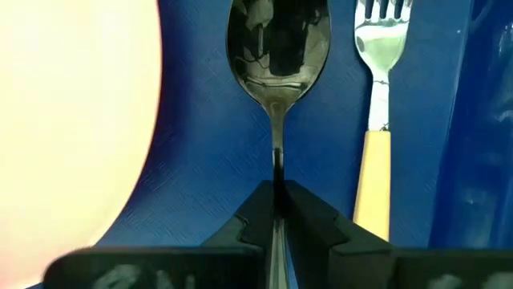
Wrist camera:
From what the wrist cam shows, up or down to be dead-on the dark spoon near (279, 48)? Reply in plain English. Move up in the image.
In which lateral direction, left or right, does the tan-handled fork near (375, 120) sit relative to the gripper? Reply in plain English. Right for the tan-handled fork near (375, 120).
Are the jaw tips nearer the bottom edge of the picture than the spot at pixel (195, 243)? No.
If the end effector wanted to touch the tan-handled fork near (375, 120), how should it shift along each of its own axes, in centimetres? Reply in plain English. You'd move 4.8 centimetres right, 2.2 centimetres up and 2.8 centimetres forward.
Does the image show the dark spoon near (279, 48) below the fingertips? No.
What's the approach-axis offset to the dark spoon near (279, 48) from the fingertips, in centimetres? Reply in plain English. I'd say 1.0 centimetres.
